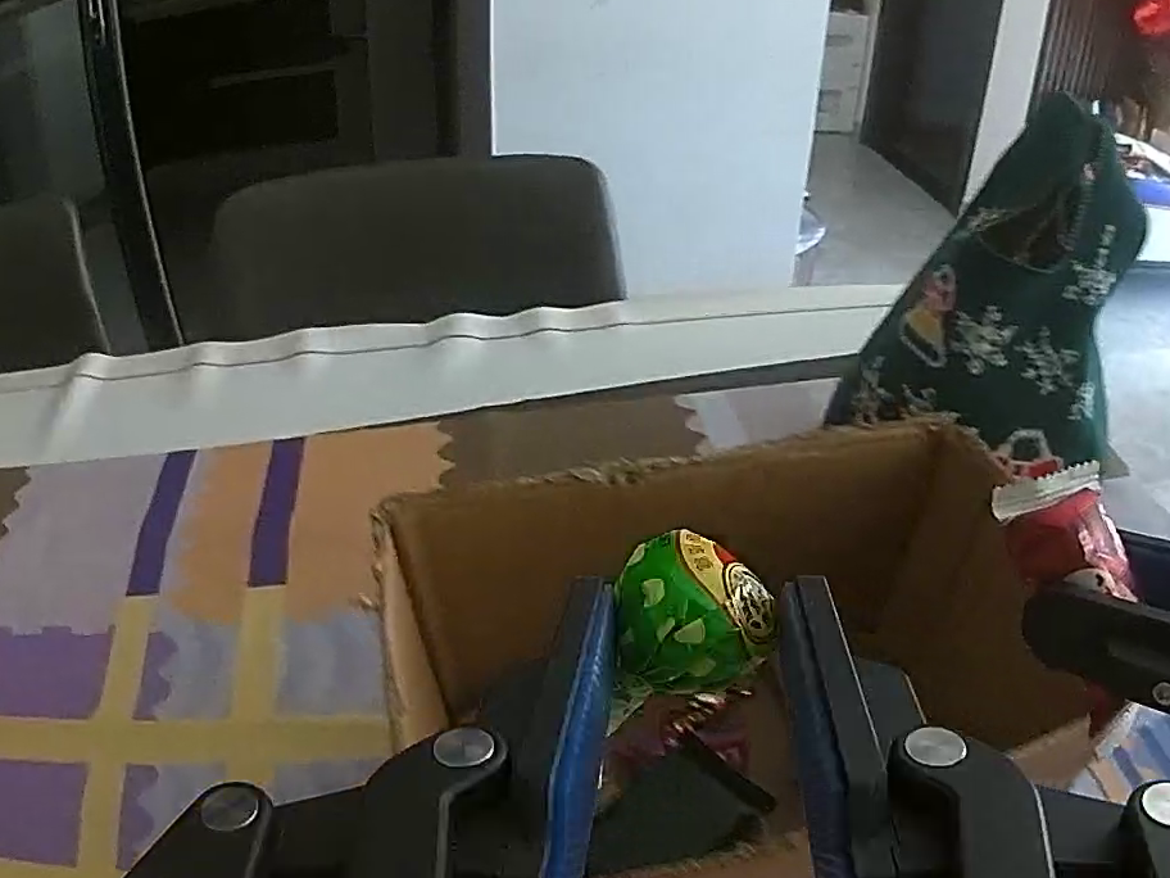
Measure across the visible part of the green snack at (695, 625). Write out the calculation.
Physical span ≈ 2.6 cm
Edges: (694, 692), (698, 534)
Span in the image = √((698 - 694)² + (692 - 534)²) = 158 px
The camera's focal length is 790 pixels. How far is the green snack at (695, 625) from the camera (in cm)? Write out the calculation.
Depth = focal length · physical span / span in the image = 790 · 2.6 / 158 = 13.0 cm
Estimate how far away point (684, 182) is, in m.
1.44
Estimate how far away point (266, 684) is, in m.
0.34
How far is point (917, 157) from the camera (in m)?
3.34
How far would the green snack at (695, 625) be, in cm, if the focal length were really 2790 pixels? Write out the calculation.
Depth = focal length · physical span / span in the image = 2790 · 2.6 / 158 = 45.9 cm
